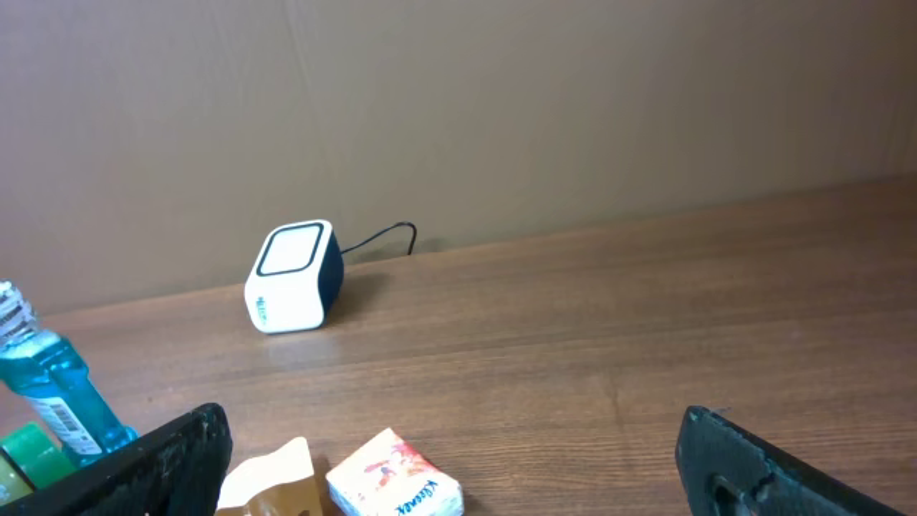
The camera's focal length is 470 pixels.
To make the white barcode scanner bump the blue liquid bottle located at (43, 366) by a sideways shove, should the shove go rightward or leftward, as the camera sees it?
a) leftward
b) rightward
a)
With image rows numbered from the top starting at zero, is the row number of the green-lidded jar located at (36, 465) smaller than that of the blue liquid bottle located at (43, 366)?
a) no
b) yes
a)
Would a rule saying the gripper must be to the left of the green-lidded jar, in the camera's view, be satisfied?
a) yes
b) no
b)
If the camera rolled a full turn around its lens axis, which side of the image would the green-lidded jar be on, right or left?
a) left
b) right
a)
Excluding the object nearer the left edge of the view, which one remains, the blue liquid bottle located at (43, 366) or the white barcode scanner?
a) the blue liquid bottle
b) the white barcode scanner
b)
Suppose the picture is drawn on a screen starting at its top row. Which shows up first, the blue liquid bottle located at (43, 366) or the green-lidded jar?
a) the green-lidded jar
b) the blue liquid bottle
b)
